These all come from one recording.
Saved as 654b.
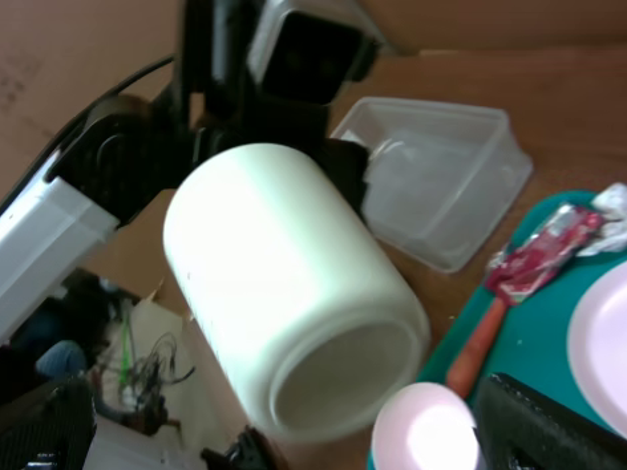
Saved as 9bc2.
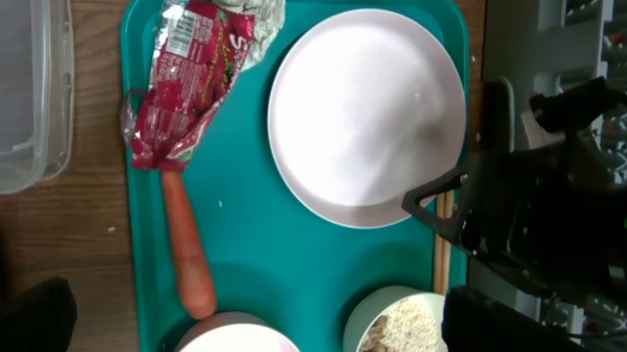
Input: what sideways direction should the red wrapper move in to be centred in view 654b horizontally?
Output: left
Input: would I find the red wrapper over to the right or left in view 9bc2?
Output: left
